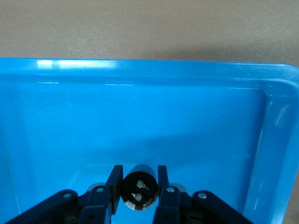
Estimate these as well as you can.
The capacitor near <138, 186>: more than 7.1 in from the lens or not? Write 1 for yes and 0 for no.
0
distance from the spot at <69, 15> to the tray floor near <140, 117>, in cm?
11.9 cm
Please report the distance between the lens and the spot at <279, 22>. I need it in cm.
16.4 cm
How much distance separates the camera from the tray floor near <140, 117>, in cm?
19.2 cm
